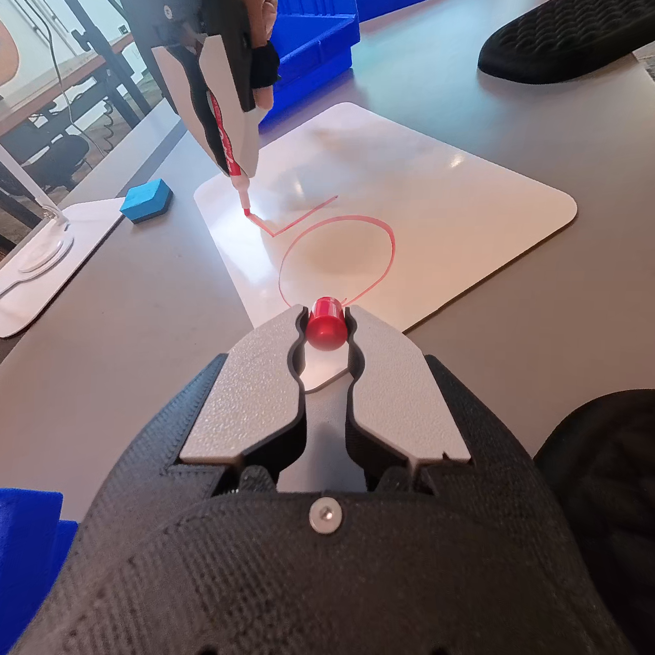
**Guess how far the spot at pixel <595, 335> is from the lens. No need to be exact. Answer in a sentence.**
The image puts the spot at pixel <595, 335> at a depth of 14 centimetres.

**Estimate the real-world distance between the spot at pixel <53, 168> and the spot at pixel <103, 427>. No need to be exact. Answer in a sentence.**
The straight-line distance between the spot at pixel <53, 168> and the spot at pixel <103, 427> is 244 centimetres.

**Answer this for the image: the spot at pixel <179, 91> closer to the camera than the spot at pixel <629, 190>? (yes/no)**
No.

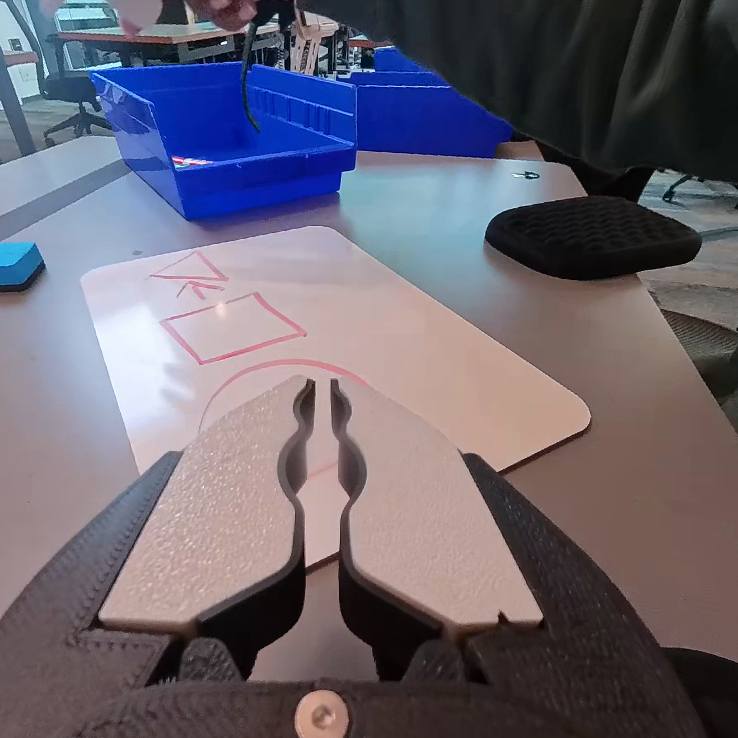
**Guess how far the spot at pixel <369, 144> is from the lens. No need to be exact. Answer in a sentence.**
The image puts the spot at pixel <369, 144> at a depth of 77 centimetres.

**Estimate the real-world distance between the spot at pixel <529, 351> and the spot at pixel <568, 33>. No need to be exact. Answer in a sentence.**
The straight-line distance between the spot at pixel <529, 351> and the spot at pixel <568, 33> is 21 centimetres.

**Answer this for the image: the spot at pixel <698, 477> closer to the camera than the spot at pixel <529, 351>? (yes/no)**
Yes.

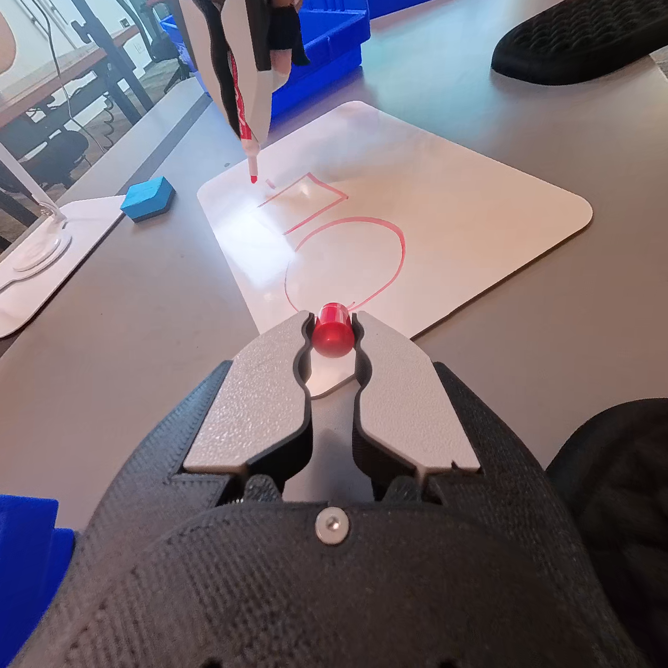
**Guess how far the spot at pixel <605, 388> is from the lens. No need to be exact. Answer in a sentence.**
The image puts the spot at pixel <605, 388> at a depth of 13 centimetres.

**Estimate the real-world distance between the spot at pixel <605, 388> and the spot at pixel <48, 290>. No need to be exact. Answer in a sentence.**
The straight-line distance between the spot at pixel <605, 388> and the spot at pixel <48, 290> is 48 centimetres.

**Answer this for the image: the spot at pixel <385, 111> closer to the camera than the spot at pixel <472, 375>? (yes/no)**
No.

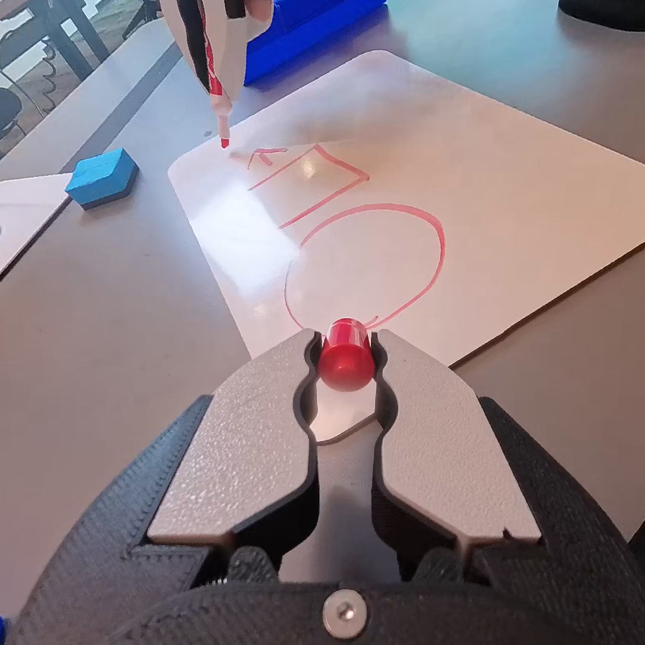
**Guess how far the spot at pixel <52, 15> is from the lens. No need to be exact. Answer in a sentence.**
The image puts the spot at pixel <52, 15> at a depth of 175 centimetres.

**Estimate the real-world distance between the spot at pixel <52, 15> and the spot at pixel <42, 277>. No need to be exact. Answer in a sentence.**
The straight-line distance between the spot at pixel <52, 15> and the spot at pixel <42, 277> is 206 centimetres.

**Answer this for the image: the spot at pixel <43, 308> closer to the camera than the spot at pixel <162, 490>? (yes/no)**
No.

